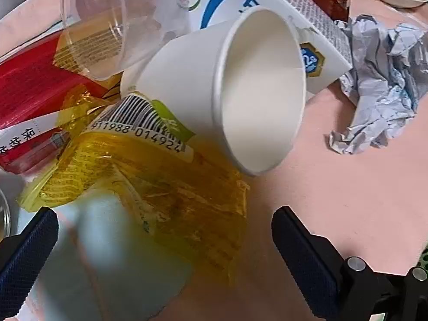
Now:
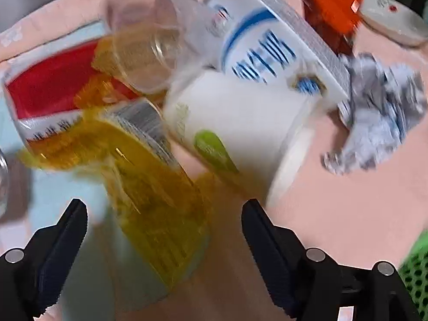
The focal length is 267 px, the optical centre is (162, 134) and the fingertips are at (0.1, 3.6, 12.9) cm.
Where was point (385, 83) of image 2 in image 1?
[391, 47]
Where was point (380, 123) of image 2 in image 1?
[389, 93]
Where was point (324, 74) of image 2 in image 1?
[320, 41]
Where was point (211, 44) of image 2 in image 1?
[181, 19]
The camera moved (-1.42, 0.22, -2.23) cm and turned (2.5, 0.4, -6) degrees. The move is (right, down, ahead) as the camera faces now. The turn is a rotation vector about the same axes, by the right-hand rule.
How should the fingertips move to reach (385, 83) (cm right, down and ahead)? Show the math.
Same point in image 1: (391, 47)
Lens distortion: too large to triangulate
Estimated depth: about 12.7 cm
Right of the camera: about 14.7 cm
Down from the camera: about -3.4 cm
From the fingertips = (right, down, depth) - fingertips = (14.7, -3.4, 12.7) - (0.1, 3.6, 12.9) = (14.6, -7.0, -0.2) cm
Would closing now pinch that exact spot? no
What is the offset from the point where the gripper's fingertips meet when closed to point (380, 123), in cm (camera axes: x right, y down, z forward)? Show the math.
Same point in image 1: (389, 93)
Lens distortion: too large to triangulate
Estimated depth: about 14.3 cm
Right of the camera: about 15.6 cm
Down from the camera: about -0.8 cm
From the fingertips = (right, down, depth) - fingertips = (15.6, -0.8, 14.3) - (0.1, 3.6, 12.9) = (15.5, -4.4, 1.4) cm
Would closing now pinch that exact spot? no
